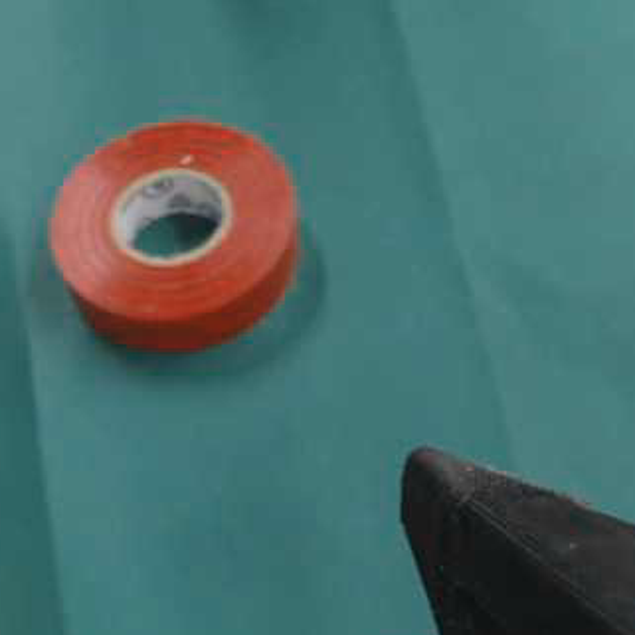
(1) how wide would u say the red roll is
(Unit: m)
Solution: 0.074
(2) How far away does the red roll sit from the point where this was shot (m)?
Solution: 0.361
